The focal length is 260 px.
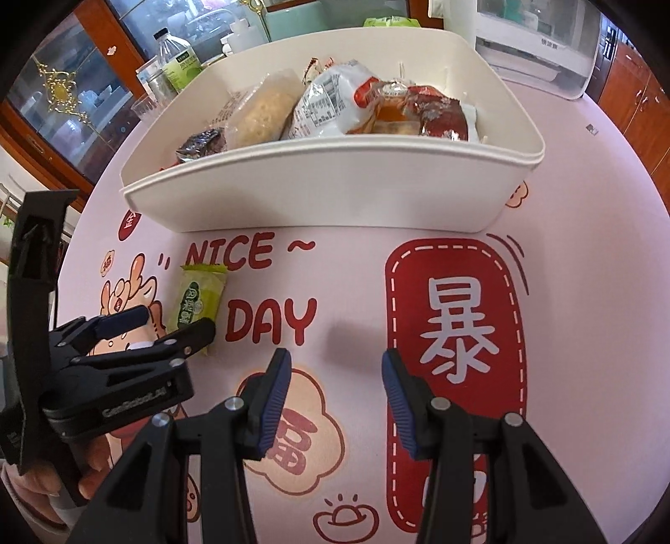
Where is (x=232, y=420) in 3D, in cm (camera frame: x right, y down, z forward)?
(-3.3, 4.2, 6.9)

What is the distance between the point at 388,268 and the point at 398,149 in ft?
0.281

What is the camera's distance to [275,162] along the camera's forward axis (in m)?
0.116

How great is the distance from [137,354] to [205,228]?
134 millimetres

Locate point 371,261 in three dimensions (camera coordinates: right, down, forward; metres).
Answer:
(0.024, -0.018, 0.172)

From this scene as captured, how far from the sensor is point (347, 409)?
14.4cm

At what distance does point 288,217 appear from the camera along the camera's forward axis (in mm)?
175

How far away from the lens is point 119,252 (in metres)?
0.239

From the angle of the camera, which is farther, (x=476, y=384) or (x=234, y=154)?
(x=476, y=384)

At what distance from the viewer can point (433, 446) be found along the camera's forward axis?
6.4 centimetres

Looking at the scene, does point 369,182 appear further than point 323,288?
No

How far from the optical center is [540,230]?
0.155 m

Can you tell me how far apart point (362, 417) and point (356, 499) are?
6.0 cm

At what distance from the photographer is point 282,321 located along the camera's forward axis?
17.0 centimetres

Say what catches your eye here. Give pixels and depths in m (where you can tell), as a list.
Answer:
- printed table mat [586,293]
- white bin [335,184]: 0.132 m

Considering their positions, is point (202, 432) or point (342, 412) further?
point (342, 412)

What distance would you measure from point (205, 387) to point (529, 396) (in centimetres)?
23.0

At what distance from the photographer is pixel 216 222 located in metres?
0.188
